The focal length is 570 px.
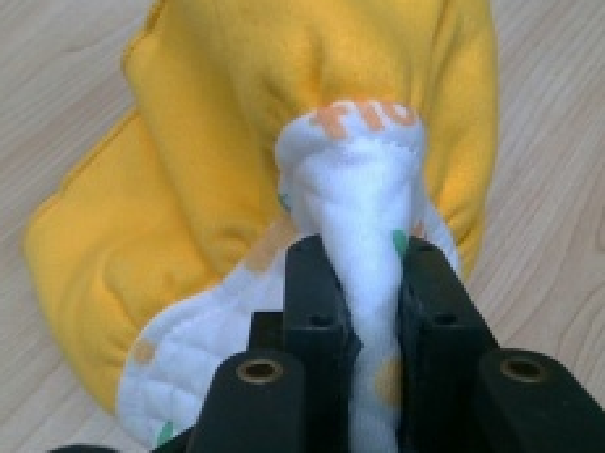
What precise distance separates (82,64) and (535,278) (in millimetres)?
207

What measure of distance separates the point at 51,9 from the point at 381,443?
252mm

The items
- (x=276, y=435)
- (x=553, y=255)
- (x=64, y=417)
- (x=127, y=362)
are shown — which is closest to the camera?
(x=276, y=435)

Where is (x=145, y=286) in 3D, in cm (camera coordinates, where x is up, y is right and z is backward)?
(-1.7, -4.5, -16.1)

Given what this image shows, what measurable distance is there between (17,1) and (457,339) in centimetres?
26.5

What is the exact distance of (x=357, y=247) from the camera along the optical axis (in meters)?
0.088

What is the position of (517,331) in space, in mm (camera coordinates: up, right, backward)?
(-38, 79, -207)

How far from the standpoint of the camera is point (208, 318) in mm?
139

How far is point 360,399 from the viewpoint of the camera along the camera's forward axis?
0.272 feet

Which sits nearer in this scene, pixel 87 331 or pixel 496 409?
pixel 496 409

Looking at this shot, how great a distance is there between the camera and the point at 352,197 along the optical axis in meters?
0.088

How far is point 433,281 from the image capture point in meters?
0.086

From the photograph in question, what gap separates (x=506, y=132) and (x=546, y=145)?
0.017 meters

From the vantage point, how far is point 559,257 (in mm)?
217

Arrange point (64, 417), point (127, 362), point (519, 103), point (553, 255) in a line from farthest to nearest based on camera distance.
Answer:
1. point (519, 103)
2. point (553, 255)
3. point (64, 417)
4. point (127, 362)

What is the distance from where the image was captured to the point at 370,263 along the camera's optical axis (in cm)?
8.7

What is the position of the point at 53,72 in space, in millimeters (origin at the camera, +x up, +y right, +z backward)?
(66, -107, -247)

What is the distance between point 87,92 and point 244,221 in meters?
0.141

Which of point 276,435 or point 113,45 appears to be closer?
point 276,435

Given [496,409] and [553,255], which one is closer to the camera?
[496,409]

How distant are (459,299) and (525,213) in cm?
15.7

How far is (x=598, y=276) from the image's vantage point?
8.44 inches

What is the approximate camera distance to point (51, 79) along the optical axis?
24.5cm
